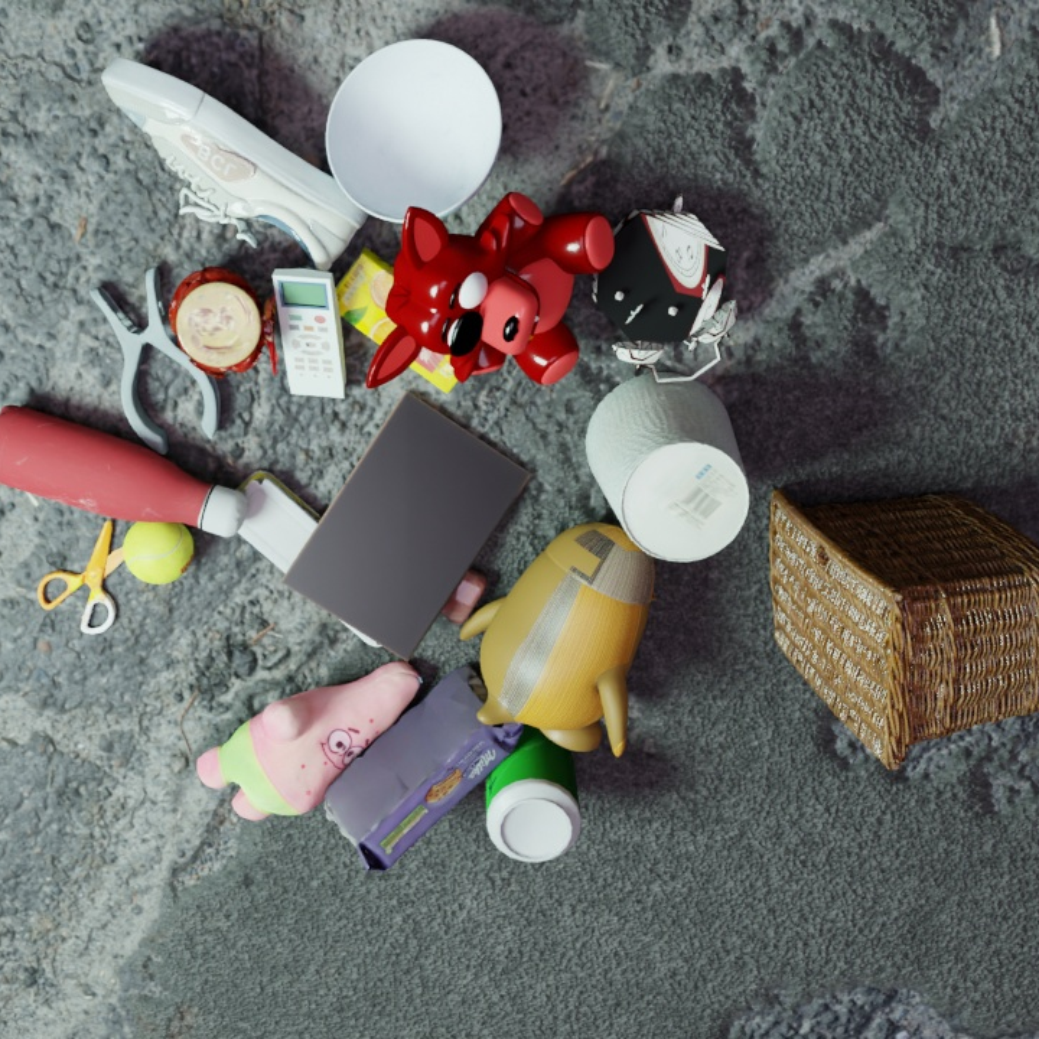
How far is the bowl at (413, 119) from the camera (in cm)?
107.9
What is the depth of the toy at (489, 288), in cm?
107.4
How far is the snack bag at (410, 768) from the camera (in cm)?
126.9
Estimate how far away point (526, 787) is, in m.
1.236
